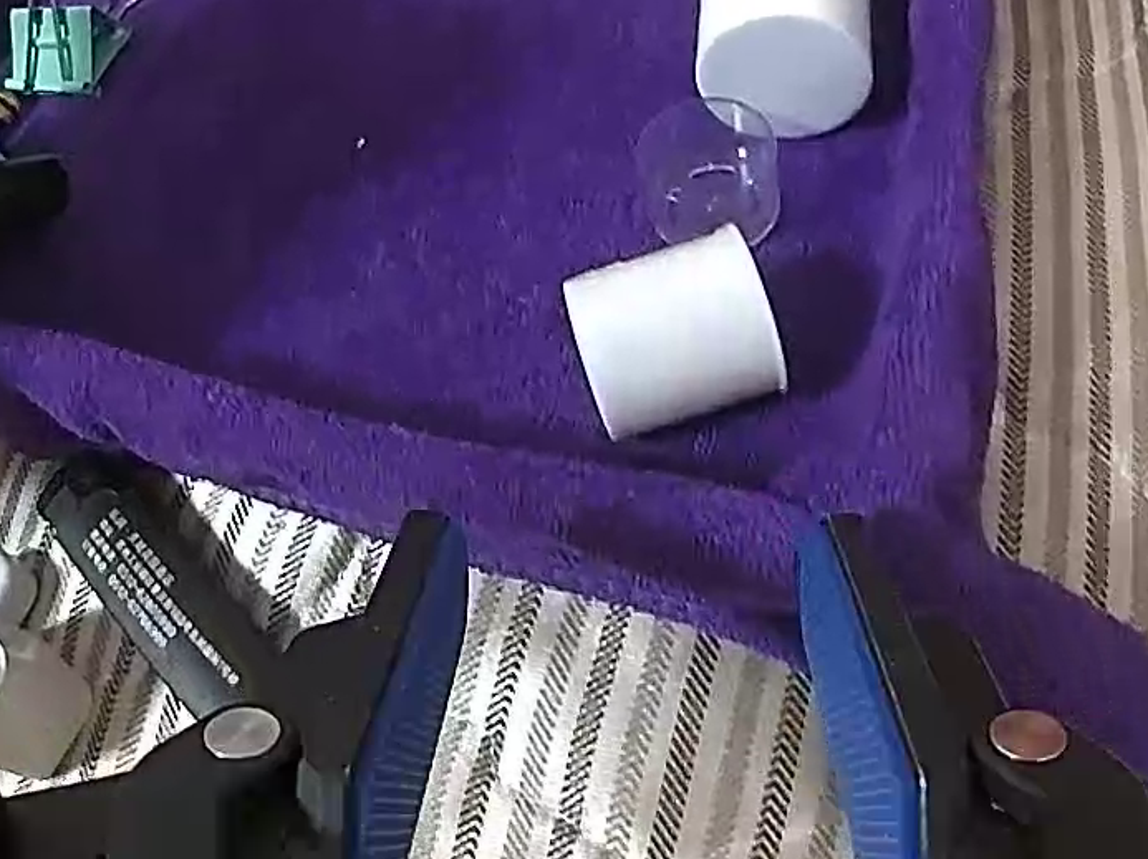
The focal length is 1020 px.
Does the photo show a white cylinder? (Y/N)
Y
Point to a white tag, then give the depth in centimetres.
I can't answer that: there isn't a white tag in the photo.
